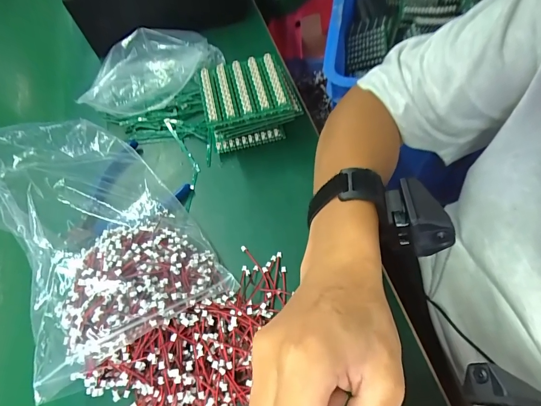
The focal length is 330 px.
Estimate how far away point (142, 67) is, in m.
0.383
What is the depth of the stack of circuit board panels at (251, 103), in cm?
37.7
